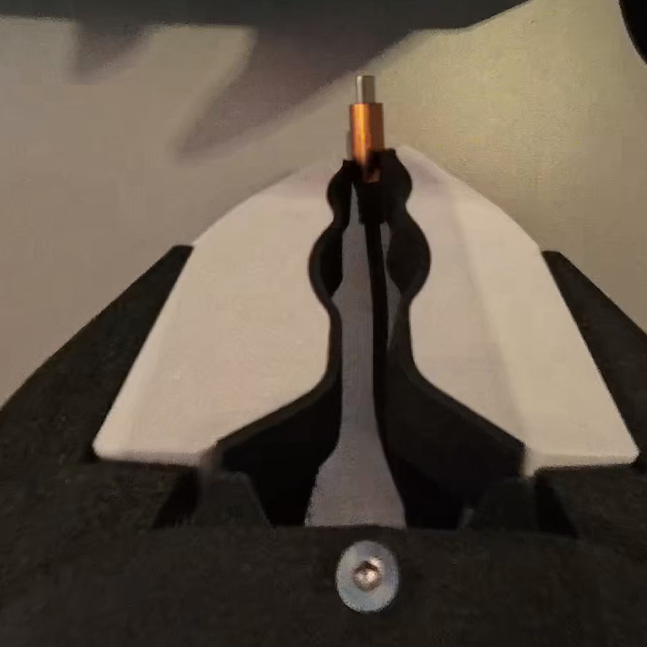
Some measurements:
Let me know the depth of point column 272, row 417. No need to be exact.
72 millimetres
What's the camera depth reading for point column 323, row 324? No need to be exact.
82 millimetres
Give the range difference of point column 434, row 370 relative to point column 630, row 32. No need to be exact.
-69 millimetres
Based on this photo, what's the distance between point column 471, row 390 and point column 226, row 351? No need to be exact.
34 millimetres
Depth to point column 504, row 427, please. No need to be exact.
69 millimetres
